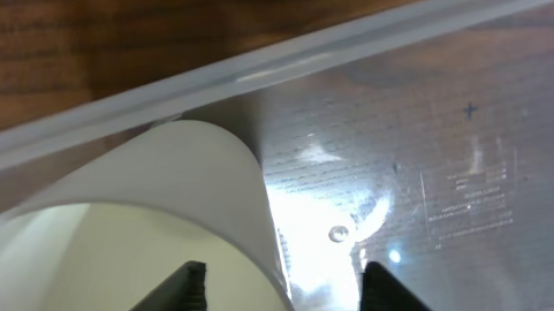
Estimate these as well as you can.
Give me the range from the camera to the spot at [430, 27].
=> 13.8 cm
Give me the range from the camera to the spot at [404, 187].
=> 16.1 cm
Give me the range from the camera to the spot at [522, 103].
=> 14.8 cm
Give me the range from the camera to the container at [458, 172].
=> 15.9 cm
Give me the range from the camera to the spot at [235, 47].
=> 14.1 cm
